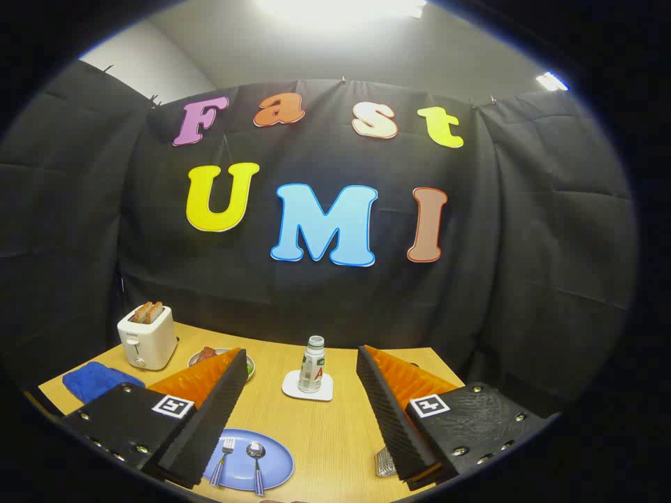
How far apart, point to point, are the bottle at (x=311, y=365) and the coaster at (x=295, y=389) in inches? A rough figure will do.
5 inches.
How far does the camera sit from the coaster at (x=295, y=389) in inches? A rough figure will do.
20 inches.
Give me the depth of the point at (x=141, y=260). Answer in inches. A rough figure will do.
30 inches.
